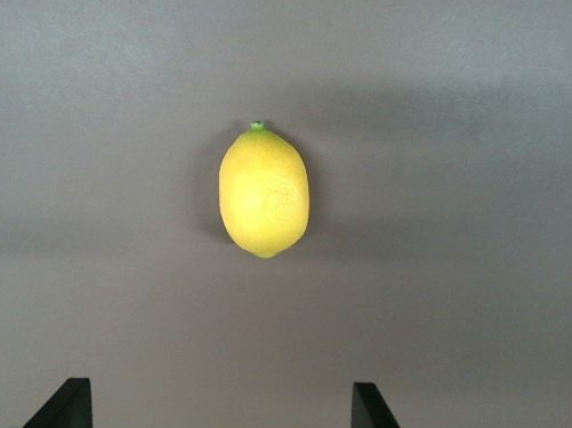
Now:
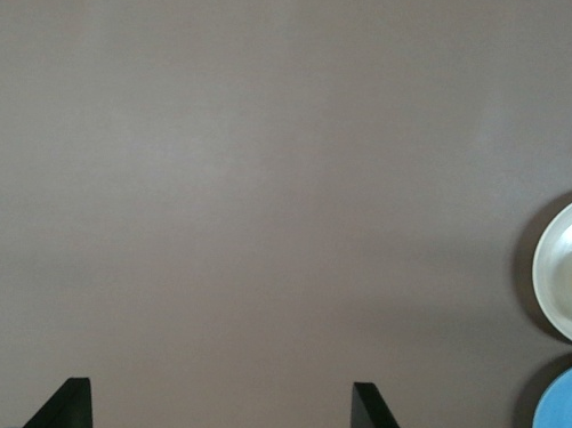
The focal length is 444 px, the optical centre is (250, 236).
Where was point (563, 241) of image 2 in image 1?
out of view
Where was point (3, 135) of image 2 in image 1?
out of view
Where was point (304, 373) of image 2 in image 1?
[324, 364]
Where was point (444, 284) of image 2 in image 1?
[538, 219]
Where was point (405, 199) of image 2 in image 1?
[491, 83]
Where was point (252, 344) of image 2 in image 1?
[245, 333]
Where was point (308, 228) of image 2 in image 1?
[327, 147]
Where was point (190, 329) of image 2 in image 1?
[143, 323]
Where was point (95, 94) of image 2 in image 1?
out of view
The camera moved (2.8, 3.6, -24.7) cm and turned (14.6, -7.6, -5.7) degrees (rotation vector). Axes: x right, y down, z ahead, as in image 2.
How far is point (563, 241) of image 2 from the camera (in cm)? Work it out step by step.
Same point in image 1: out of view, so can't triangulate
Estimated depth: about 52.4 cm
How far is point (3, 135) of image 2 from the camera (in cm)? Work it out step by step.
Same point in image 1: out of view, so can't triangulate
Estimated depth: about 61.8 cm
